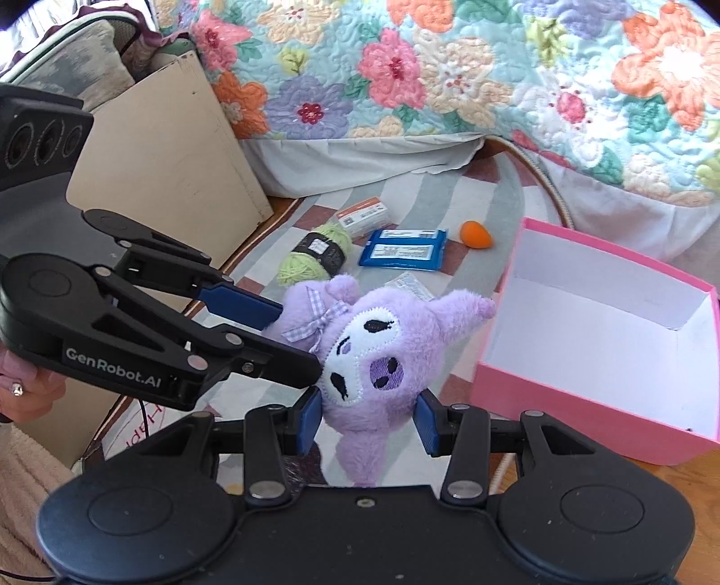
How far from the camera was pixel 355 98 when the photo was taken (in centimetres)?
50.5

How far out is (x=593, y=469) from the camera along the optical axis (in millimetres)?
52

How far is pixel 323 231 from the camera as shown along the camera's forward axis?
1.546 feet

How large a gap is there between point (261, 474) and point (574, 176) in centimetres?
46.0

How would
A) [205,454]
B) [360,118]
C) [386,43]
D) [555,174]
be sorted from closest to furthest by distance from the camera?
[205,454] → [555,174] → [386,43] → [360,118]

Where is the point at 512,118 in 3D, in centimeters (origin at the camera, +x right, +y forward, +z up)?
(18.8, 34.3, 25.3)

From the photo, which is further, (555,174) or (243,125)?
(243,125)

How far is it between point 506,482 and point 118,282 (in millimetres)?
361

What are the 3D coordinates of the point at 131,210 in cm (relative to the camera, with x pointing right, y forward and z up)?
(-36.3, 40.9, 16.5)

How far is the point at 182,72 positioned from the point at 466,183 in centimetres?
52.0

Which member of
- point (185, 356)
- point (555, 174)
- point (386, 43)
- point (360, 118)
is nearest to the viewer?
point (185, 356)

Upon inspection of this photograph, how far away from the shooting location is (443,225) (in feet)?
1.726

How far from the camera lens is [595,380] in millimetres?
327

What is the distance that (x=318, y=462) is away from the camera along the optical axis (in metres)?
0.355

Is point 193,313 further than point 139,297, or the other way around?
point 193,313

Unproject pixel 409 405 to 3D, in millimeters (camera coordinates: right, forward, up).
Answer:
(18, 134, -37)

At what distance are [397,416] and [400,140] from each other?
0.522 m

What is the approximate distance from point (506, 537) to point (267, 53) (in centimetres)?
65.5

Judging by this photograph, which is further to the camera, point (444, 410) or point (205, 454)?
point (444, 410)

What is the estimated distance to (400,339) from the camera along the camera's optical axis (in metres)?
0.135

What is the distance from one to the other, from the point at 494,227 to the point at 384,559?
0.525m

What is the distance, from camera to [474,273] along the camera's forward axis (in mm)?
457

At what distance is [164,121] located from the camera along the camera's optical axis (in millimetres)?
392
